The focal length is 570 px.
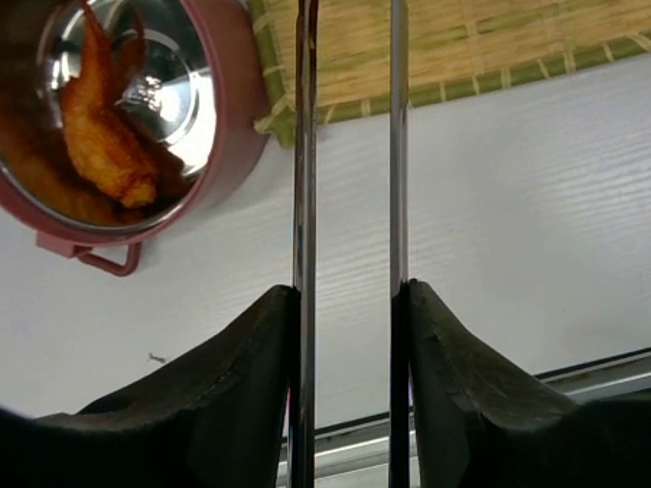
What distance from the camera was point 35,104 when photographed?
31.6cm

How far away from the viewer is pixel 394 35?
0.878ft

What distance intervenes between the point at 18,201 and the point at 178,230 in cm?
8.5

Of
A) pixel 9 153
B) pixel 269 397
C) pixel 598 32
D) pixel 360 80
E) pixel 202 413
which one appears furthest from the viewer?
pixel 9 153

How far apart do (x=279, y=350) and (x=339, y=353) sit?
22.3 cm

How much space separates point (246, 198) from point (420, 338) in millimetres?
233

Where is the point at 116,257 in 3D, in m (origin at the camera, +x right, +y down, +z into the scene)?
(-0.124, 0.008, 0.351)

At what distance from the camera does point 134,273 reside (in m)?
0.36

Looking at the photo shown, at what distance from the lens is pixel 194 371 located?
91 millimetres

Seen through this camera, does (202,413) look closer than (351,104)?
Yes

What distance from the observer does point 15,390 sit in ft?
1.38

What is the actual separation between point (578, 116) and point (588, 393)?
15.0 cm

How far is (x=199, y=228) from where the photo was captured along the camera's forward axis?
1.123 ft

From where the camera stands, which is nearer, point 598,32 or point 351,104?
point 598,32

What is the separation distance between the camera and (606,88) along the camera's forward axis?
0.855 ft

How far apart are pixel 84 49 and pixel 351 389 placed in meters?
0.24

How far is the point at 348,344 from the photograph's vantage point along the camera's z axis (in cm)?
33.9

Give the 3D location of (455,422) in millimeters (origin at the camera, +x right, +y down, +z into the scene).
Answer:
(16, 22, 71)

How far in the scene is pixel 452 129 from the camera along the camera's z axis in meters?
0.29

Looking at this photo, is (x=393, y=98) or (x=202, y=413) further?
(x=393, y=98)

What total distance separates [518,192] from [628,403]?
269mm

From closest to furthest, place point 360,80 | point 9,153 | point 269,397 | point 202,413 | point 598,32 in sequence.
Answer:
point 202,413 < point 269,397 < point 598,32 < point 360,80 < point 9,153

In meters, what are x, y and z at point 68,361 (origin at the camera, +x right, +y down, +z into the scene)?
(-0.172, 0.079, 0.399)
